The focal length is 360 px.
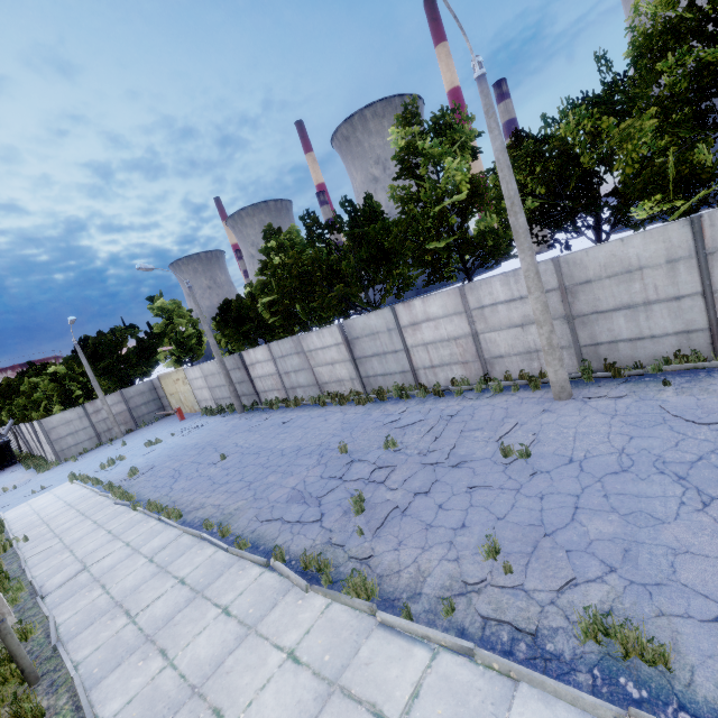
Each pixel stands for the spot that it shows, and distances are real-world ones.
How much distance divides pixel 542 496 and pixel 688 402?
4.38m

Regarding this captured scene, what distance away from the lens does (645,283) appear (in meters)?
9.46

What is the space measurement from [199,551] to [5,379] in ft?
176

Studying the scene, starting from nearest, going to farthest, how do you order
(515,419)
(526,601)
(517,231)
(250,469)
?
(526,601) < (517,231) < (515,419) < (250,469)

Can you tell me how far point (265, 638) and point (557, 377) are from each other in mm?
8970

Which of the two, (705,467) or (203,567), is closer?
(705,467)

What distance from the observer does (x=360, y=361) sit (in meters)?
16.8

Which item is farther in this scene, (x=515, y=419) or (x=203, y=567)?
(x=515, y=419)

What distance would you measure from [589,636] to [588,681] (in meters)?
0.47

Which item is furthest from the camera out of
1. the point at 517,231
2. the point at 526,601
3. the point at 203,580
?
the point at 517,231

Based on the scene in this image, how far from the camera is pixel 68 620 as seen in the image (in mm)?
7887

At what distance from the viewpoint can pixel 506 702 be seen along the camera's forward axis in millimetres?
3824

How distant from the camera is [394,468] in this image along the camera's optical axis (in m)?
9.45

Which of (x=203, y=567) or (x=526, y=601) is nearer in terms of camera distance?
(x=526, y=601)

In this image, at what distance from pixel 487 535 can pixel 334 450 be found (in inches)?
277

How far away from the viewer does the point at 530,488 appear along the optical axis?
6953mm

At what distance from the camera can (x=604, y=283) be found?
393 inches

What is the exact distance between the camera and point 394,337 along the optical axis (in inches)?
595

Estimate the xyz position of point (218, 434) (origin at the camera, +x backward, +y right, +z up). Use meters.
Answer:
(-19.84, -7.78, -4.19)

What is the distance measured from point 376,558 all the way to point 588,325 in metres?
8.92

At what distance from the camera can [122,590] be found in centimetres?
831

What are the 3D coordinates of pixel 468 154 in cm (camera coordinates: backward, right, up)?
(-1508, 459, 860)

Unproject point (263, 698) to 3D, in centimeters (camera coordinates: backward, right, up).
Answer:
(-476, -127, -450)
